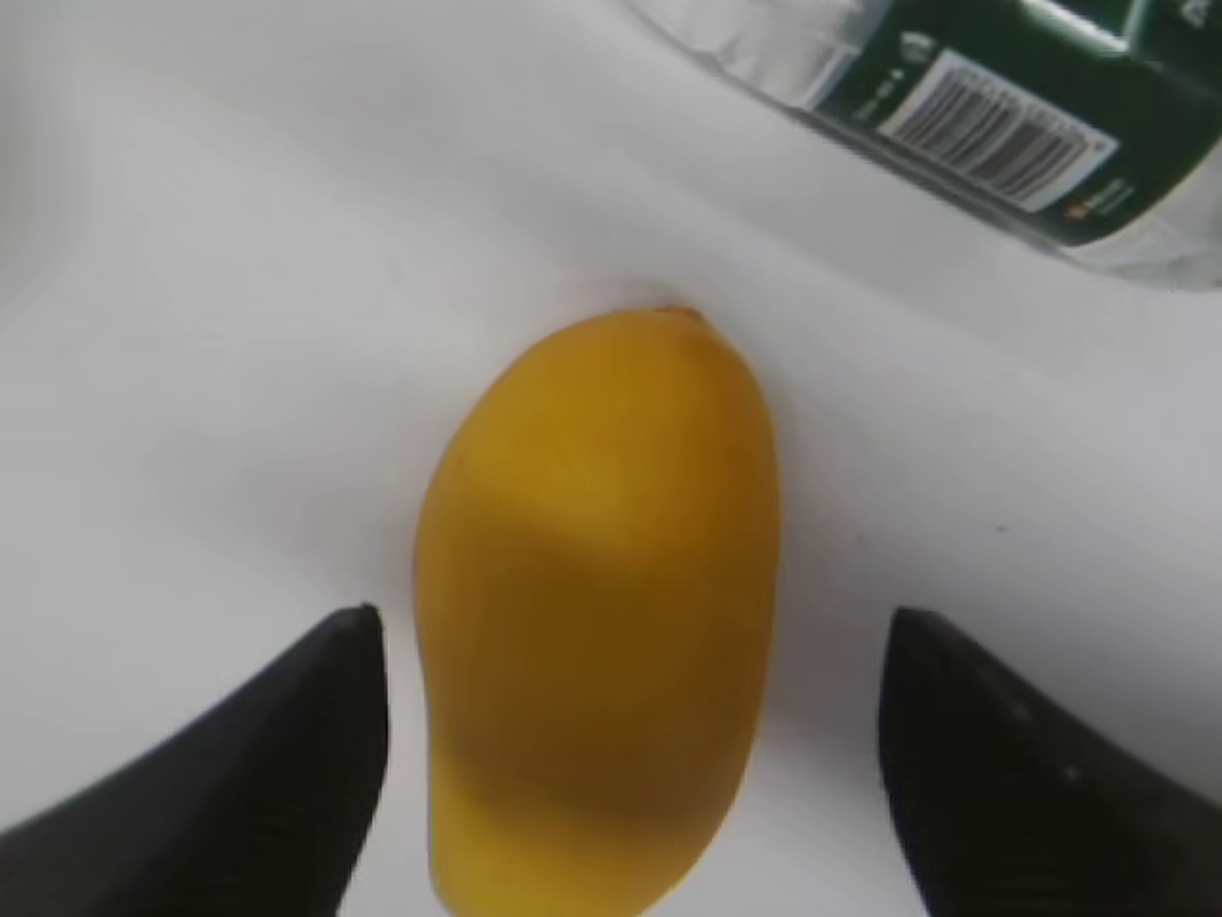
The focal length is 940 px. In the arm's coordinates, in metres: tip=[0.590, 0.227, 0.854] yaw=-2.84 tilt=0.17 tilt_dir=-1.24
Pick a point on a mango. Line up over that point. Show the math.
Mango: at (604, 612)
Spot straight below the gripper: (627, 592)
Error right in the picture: about -0.004 m
Error up in the picture: about -0.003 m
Picture right, in the arm's axes = (cos(yaw), sin(yaw)) = (cos(-2.84), sin(-2.84)) = (-0.955, -0.297)
Picture up, in the arm's axes = (-sin(yaw), cos(yaw)) = (0.297, -0.955)
Move = error right * picture right + error up * picture up = -0.004 * (-0.955, -0.297) + (-0.003) * (0.297, -0.955) = (0.003, 0.004) m
Target = tip + move = (0.590, 0.227) + (0.003, 0.004) = (0.593, 0.231) m
Distance to move = sqrt(0.003^2 + 0.004^2) = 0.005 m
Already lined up (within 0.02 m)? 0.005 < 0.02, so yes
